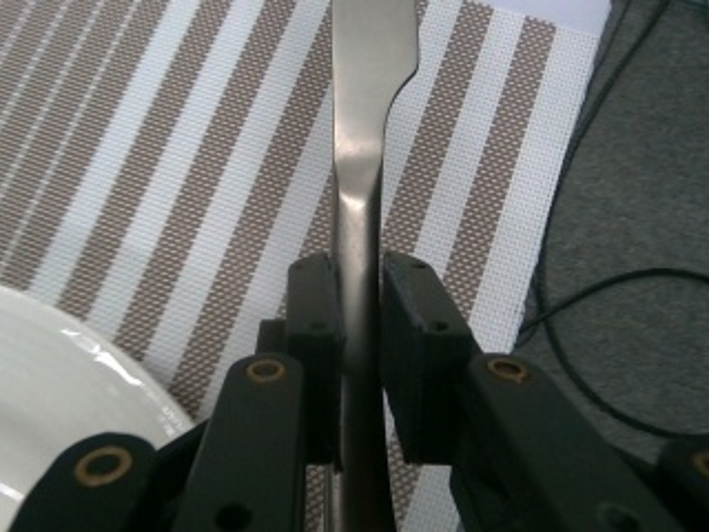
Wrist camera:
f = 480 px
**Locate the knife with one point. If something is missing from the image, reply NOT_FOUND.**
<364, 142>

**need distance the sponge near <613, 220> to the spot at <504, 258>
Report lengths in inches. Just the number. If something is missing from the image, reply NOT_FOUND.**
NOT_FOUND

